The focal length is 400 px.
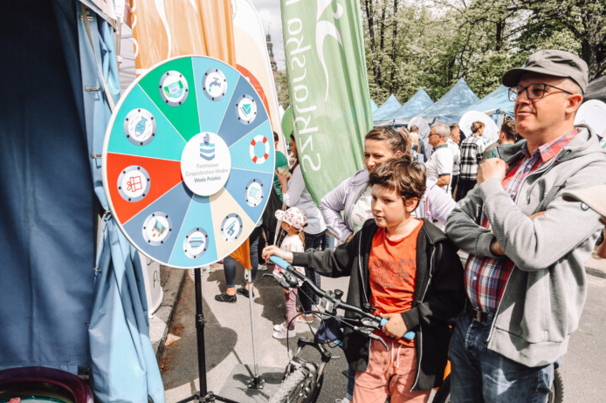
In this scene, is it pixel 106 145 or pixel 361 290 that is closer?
pixel 106 145

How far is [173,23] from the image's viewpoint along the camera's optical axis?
2918mm

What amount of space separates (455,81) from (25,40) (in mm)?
25201

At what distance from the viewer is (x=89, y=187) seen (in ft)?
9.29

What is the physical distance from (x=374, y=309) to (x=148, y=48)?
2.41 m

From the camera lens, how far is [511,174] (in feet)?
5.88

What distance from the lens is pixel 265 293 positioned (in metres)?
5.17

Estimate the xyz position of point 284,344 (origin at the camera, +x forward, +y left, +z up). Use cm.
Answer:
(389, 18, -140)

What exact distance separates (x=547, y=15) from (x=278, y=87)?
50.5 m

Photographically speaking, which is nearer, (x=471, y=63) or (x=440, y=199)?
(x=440, y=199)

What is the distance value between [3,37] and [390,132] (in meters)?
2.58

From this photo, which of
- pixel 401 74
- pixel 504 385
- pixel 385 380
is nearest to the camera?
pixel 504 385

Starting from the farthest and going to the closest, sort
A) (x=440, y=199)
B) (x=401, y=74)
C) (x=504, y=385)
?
(x=401, y=74) → (x=440, y=199) → (x=504, y=385)

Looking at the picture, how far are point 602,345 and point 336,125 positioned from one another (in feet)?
11.0

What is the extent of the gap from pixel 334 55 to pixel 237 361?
2740mm

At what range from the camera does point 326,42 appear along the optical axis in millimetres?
3120

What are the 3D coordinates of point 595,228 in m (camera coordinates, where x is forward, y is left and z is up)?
(1.43, -1.05, -0.10)

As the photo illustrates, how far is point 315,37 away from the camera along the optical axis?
10.2 ft

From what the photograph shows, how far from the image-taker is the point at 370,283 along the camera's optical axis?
6.71 feet

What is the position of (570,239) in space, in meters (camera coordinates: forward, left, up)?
(1.39, -0.94, -0.13)

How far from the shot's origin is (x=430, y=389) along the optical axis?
6.47 ft

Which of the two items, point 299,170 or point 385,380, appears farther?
point 299,170

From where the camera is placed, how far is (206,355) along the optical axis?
11.9 feet
